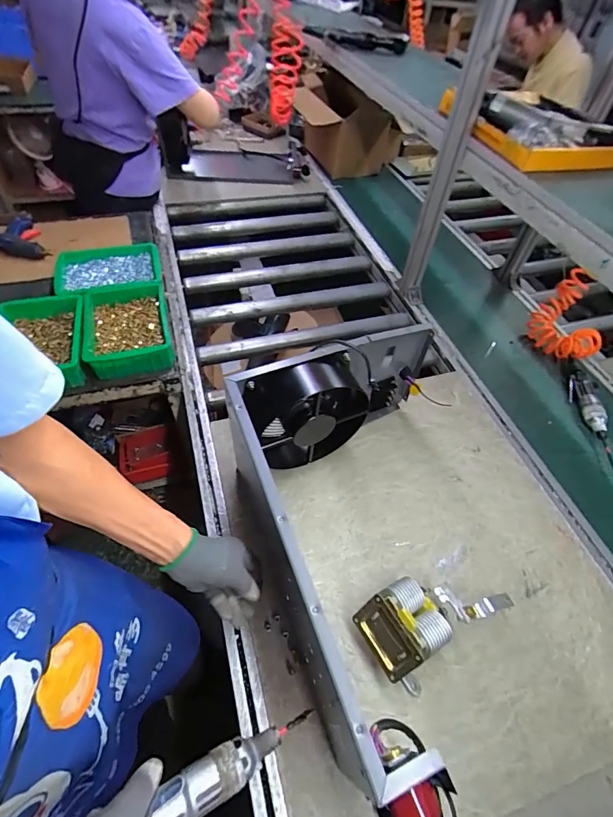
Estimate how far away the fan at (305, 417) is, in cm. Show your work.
Edges: (254, 430), (363, 390)
True size ~ 19.8 cm
Size in pixels = sqrt((363 - 254)**2 + (430 - 390)**2) = 116 px
Focal length ~ 400 px
Distance from the camera = focal length * true size / size in pixels = 400 * 19.8 / 116 = 68.3 cm
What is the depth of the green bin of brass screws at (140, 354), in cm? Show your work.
Edges: (129, 285), (128, 379)
True size ~ 21.9 cm
Size in pixels = sqrt((129 - 128)**2 + (379 - 285)**2) = 94 px
Distance from the camera = focal length * true size / size in pixels = 400 * 21.9 / 94 = 93.2 cm
